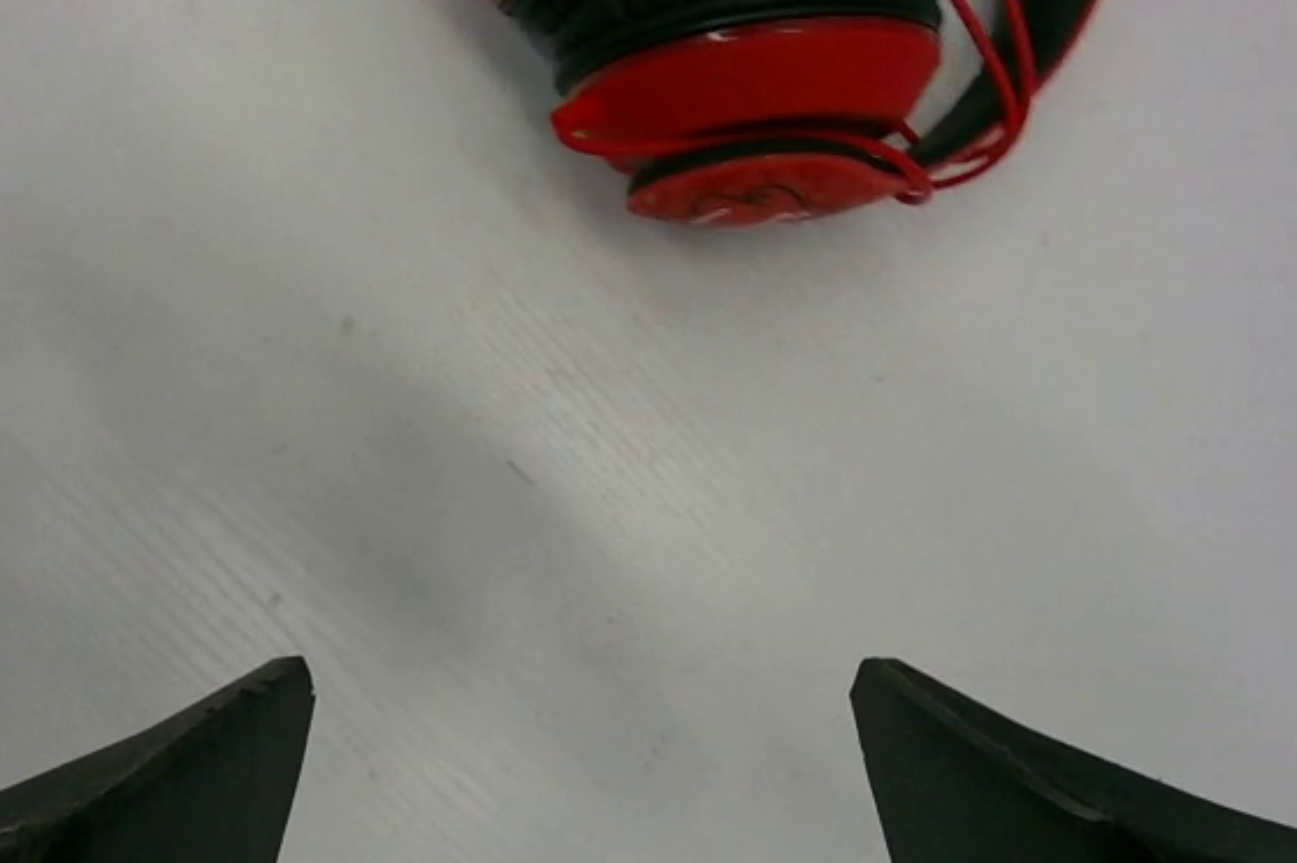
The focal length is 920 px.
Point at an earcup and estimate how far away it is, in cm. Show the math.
Pixel: (773, 177)
Endpoints: (629, 197), (891, 167)
Apparent size = √((891 − 629)² + (197 − 167)²) = 264 px
Real size ≈ 6.0 cm
Distance from the camera = focal length × real size / apparent size = 920 × 6.0 / 264 = 20.9 cm
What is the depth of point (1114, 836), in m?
0.079
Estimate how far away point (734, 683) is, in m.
0.282
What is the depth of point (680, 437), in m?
0.268
